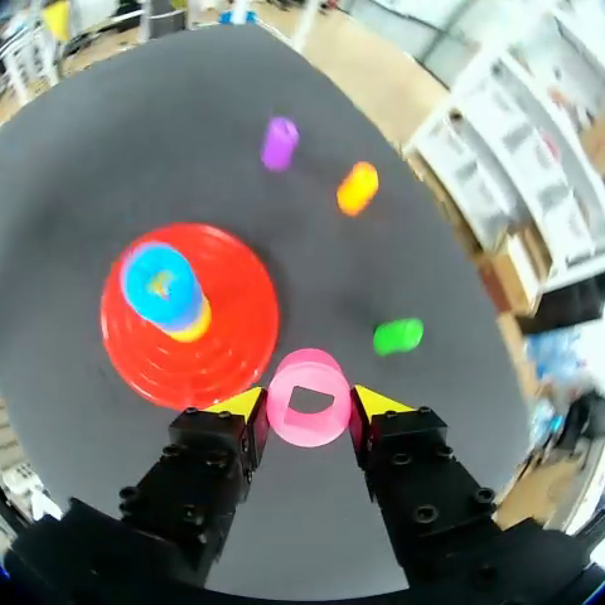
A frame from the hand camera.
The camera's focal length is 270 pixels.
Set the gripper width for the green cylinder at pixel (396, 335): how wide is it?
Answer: 32 mm.
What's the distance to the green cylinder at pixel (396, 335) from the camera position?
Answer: 255 mm.
